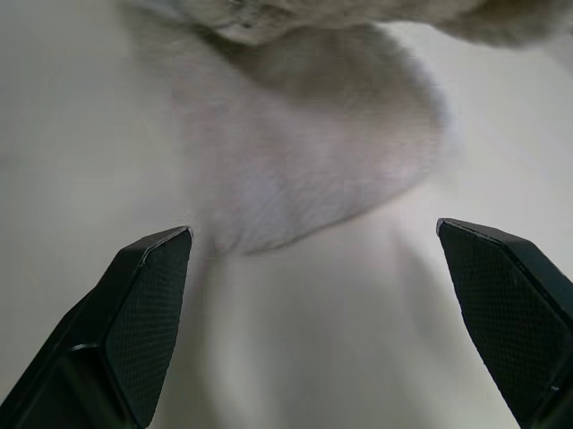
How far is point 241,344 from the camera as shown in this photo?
0.340 feet

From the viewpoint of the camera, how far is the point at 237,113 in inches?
5.39

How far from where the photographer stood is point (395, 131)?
6.48 inches

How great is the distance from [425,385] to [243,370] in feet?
0.18

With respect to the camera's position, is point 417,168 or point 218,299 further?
point 417,168

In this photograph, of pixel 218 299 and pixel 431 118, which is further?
pixel 431 118

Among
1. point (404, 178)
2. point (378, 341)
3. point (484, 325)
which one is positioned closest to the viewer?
point (484, 325)

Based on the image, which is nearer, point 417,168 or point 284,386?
point 284,386

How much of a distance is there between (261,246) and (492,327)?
69 mm

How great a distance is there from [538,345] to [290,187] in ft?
0.28

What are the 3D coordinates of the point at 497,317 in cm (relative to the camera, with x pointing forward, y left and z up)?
(7.5, -4.6, -2.2)

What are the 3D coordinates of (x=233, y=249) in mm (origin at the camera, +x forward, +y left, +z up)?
(116, 16, -12)

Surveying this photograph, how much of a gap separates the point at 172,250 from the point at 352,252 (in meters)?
0.07

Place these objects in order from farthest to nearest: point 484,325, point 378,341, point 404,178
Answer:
point 404,178 → point 378,341 → point 484,325

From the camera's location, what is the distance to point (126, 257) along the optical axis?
0.07m

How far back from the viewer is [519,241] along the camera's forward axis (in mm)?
75

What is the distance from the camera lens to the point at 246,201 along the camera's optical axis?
0.12 metres

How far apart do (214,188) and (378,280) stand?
6.5 cm

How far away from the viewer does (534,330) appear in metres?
0.06

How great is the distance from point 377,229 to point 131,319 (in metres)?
0.10

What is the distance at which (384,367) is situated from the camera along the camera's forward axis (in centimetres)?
10.6

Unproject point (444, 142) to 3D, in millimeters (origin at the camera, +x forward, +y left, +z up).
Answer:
(173, -80, 35)

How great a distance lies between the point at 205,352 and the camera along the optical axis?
10.2cm
